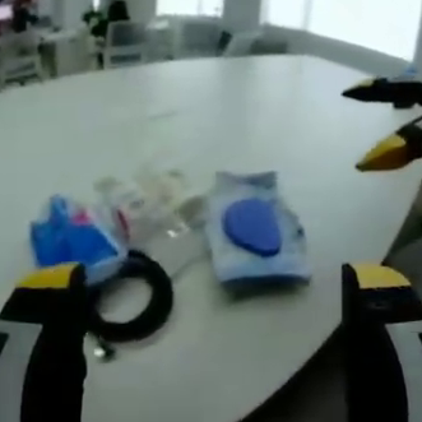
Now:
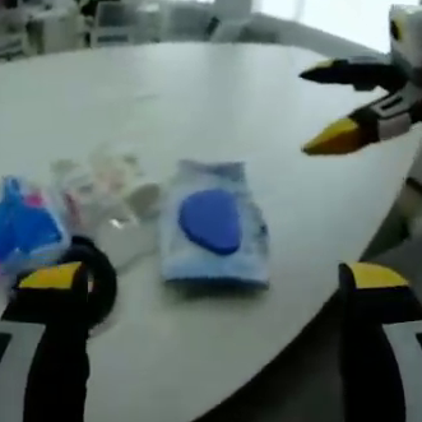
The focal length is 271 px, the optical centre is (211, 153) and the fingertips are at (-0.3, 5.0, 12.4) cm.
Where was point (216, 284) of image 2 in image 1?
[264, 282]
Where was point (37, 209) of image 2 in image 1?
[85, 226]
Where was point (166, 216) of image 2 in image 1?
[211, 224]
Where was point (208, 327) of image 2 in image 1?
[259, 322]
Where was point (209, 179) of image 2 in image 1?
[246, 189]
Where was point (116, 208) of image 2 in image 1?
[167, 220]
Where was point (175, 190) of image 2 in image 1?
[215, 200]
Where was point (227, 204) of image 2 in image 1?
[266, 211]
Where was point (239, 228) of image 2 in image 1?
[278, 232]
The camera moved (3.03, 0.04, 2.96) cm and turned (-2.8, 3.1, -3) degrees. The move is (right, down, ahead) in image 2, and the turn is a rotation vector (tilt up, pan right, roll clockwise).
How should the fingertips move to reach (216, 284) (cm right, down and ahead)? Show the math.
Same point in image 1: (264, 282)
Lens distortion: too large to triangulate
Depth by eye ≈ 25.9 cm
Right of the camera ≈ 0.5 cm
Down from the camera ≈ 13.6 cm
Offset = (right, down, depth) - fingertips = (0.5, 13.6, 25.9) - (-0.3, 5.0, 12.4) = (0.8, 8.6, 13.5) cm
Would closing now pinch that exact spot? no
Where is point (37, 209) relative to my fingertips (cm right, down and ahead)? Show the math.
Same point in image 1: (85, 226)
Lens distortion: too large to triangulate
Depth by eye ≈ 27.7 cm
Right of the camera ≈ -21.2 cm
Down from the camera ≈ 6.9 cm
Offset = (right, down, depth) - fingertips = (-21.2, 6.9, 27.7) - (-0.3, 5.0, 12.4) = (-20.9, 1.9, 15.3) cm
Would closing now pinch that exact spot? no
